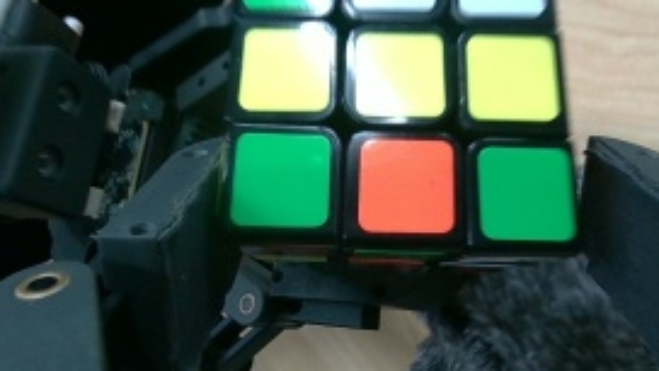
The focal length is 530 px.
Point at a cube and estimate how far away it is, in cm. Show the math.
Location: (400, 90)
Endpoints: (352, 76), (444, 76)
Apparent span = 444 - 352 = 92 px
True span ≈ 1.5 cm
Depth = focal length * true span / apparent span = 530 * 1.5 / 92 = 8.6 cm
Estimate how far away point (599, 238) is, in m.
0.090
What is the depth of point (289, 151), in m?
0.083
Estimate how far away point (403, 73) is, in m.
0.087
